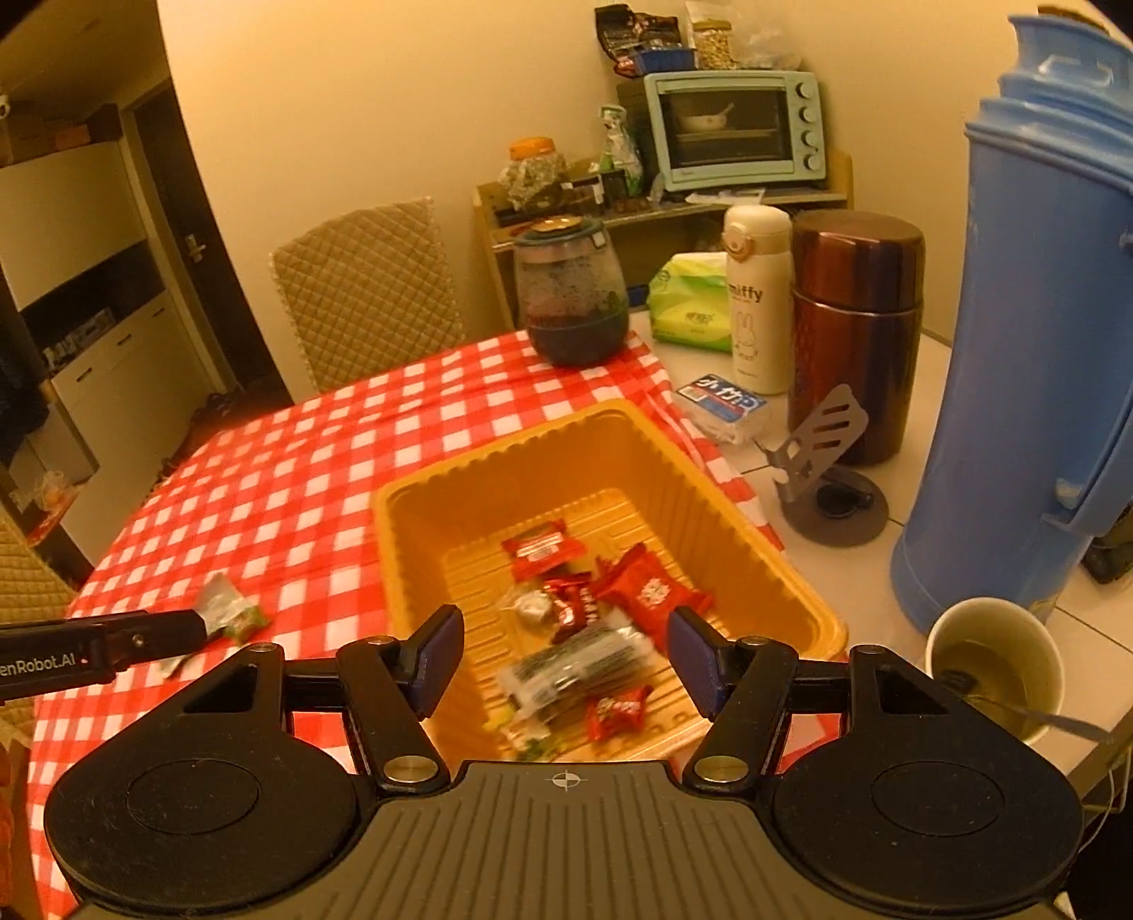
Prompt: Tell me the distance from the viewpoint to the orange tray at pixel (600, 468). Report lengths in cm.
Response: 42.8 centimetres

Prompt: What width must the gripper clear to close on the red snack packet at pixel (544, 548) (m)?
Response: 0.042 metres

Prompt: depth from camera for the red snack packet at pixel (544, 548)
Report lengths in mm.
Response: 350 millimetres

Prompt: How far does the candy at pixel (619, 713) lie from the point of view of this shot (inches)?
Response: 10.6 inches

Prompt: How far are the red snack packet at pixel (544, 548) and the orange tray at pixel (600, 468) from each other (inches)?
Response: 4.1 inches

